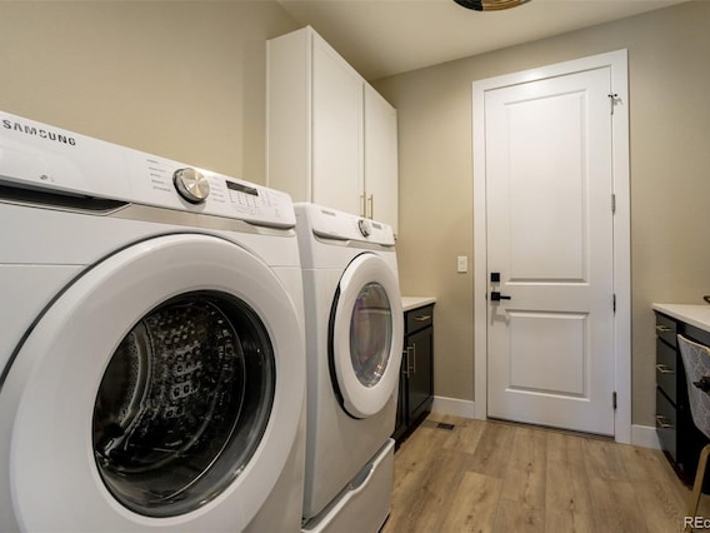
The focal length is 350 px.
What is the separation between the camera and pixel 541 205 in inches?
87.2

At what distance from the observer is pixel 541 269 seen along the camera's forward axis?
87.0 inches

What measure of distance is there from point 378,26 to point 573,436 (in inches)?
109

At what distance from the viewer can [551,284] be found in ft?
7.17

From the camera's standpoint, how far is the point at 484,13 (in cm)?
199

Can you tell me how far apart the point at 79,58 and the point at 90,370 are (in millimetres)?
1221

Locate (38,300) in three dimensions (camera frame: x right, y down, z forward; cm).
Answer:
(-38, 4, 43)

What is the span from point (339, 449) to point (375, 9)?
7.32 feet

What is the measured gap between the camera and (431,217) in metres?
2.57

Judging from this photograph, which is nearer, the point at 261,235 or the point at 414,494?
the point at 261,235

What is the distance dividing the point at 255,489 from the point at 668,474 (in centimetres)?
206

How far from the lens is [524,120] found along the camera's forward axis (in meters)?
2.27

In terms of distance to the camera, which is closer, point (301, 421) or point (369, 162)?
point (301, 421)

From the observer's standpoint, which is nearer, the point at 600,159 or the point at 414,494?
the point at 414,494

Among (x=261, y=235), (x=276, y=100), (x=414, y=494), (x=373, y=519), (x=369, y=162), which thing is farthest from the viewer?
(x=369, y=162)

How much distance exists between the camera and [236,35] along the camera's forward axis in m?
1.73

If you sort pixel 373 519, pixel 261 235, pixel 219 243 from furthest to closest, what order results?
pixel 373 519 > pixel 261 235 > pixel 219 243

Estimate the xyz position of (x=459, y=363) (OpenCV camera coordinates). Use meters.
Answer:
(0.74, 0.68, 2.45)

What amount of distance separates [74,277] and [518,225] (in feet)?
7.67

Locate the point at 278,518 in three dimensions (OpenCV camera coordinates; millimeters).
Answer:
(-165, 546, 763)

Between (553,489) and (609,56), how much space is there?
2406mm

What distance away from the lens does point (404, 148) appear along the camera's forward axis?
2.67 meters

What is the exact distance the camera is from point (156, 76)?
4.58ft
